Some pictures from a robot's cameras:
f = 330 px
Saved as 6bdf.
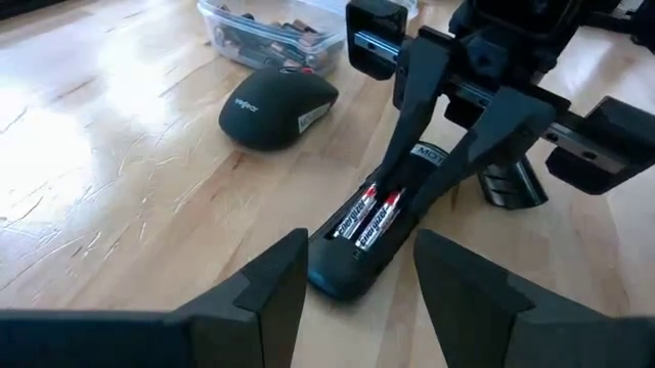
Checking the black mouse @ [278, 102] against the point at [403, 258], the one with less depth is the point at [403, 258].
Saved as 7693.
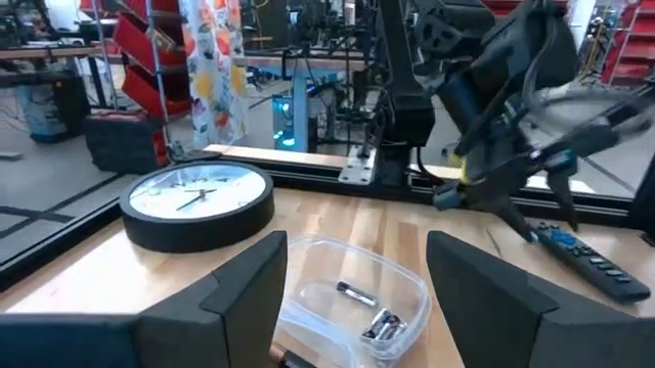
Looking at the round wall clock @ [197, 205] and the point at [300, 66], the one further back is the point at [300, 66].
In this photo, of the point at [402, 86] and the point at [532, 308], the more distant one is the point at [402, 86].
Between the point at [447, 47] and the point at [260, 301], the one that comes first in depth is the point at [260, 301].
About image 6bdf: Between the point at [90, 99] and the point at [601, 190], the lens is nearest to the point at [601, 190].
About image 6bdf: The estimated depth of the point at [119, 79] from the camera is 29.2 centimetres.
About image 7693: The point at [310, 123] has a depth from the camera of 246.5 centimetres.
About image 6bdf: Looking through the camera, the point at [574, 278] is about 19.6 centimetres away.
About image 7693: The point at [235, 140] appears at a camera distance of 319.1 centimetres.
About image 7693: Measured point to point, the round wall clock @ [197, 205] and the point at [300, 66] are 174.9 centimetres apart.
